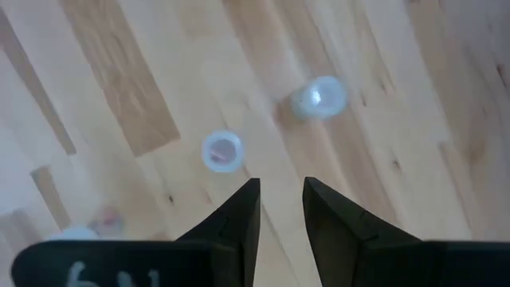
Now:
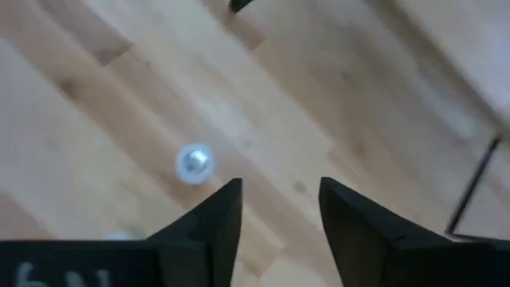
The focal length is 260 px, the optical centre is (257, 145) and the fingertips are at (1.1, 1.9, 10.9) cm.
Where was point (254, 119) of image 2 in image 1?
[381, 79]
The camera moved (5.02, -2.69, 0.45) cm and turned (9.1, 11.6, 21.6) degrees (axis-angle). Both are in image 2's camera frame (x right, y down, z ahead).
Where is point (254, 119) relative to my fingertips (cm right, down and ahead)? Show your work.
In image 1: (381, 79)
Lens distortion: small
Without the rotation = (381, 79) rotated by (-9.1, -11.6, -21.6) degrees = (297, 96)
Disparity in x = 297 − 254 = 43 px
Pixels from centre = 297 − 257 = 40 px
Depth = (focal length × move right − pixels from centre × move ahead) / disparity = (260 × 5.02 − 40 × 0.45) / 43 = (1305.2 − 18) / 43 = 1287.2 / 43 = 29.9 cm
Right of the camera = (x − centre x) × depth / focal length = (254 − 257) × 29.9 / 260 = -0.3 cm
Down from the camera = (y − centre y) × depth / focal length = (119 − 145) × 29.9 / 260 = -3.0 cm
Offset = (right, down, depth) − fingertips = (-0.3, -3.0, 29.9) − (1.1, 1.9, 10.9) = (-1.4, -4.9, 19.0) cm
Between the fingers? no
